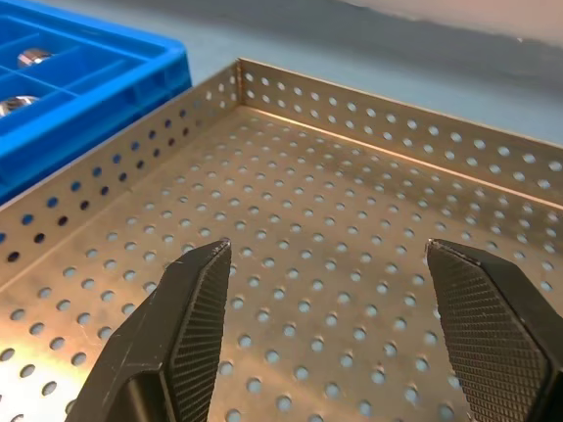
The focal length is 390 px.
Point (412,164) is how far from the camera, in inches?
About 11.4 inches.
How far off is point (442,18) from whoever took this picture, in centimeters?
About 52.0 centimeters.
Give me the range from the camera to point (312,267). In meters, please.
About 0.221 meters.
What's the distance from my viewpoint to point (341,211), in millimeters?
About 253 millimeters.
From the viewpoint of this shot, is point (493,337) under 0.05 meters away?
No.
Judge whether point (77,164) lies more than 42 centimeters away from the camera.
No.
